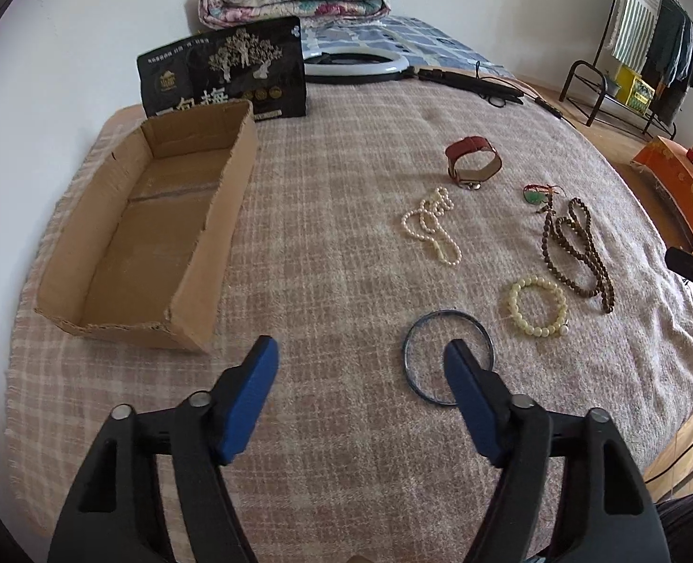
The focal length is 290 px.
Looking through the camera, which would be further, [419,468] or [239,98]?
[239,98]

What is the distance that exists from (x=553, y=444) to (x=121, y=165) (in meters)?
0.42

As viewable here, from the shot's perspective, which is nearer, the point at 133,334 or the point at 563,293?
the point at 133,334

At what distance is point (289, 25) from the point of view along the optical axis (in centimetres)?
24.7

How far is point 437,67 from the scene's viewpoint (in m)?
0.48

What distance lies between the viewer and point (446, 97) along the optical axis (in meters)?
0.40

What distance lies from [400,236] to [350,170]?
98mm

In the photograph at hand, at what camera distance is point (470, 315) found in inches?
8.04

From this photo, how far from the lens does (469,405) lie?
83mm

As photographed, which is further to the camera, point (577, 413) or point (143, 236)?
point (143, 236)

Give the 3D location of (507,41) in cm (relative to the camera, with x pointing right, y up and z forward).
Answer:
(100.2, 149.2, 113.9)

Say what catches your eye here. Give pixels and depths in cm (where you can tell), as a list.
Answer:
- thin blue bangle (414, 327)
- pearl necklace (429, 226)
- green pendant (537, 196): 27.1 cm
- black snack bag (225, 70): 28.1 cm
- empty cardboard box (139, 232): 24.1 cm
- plaid blanket (337, 204): 26.2 cm

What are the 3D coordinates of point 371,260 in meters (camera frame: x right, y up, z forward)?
(0.020, 0.017, 0.231)

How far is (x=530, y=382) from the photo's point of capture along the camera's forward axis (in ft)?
0.59

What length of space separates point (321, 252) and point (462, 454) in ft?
0.61

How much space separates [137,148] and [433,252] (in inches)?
14.35

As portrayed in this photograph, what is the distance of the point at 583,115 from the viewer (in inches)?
48.15

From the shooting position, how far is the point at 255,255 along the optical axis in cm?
23.4
